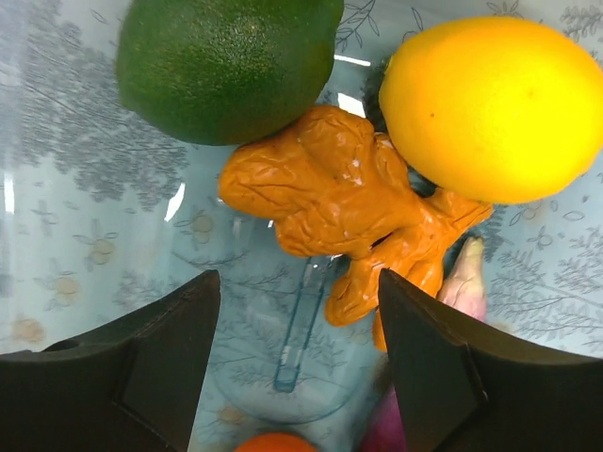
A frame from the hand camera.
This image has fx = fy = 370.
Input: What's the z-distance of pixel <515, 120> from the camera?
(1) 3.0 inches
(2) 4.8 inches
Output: (2) 4.8 inches
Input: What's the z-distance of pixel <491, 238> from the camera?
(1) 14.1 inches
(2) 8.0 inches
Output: (2) 8.0 inches
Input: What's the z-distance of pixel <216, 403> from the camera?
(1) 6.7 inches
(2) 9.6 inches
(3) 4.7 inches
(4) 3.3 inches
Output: (2) 9.6 inches
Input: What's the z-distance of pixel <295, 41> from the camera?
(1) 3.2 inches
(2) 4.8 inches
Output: (2) 4.8 inches
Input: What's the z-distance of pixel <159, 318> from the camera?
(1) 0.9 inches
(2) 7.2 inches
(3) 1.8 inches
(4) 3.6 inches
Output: (4) 3.6 inches
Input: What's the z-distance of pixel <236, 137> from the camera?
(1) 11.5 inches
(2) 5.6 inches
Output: (2) 5.6 inches
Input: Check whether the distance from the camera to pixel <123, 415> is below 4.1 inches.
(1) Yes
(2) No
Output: (1) Yes
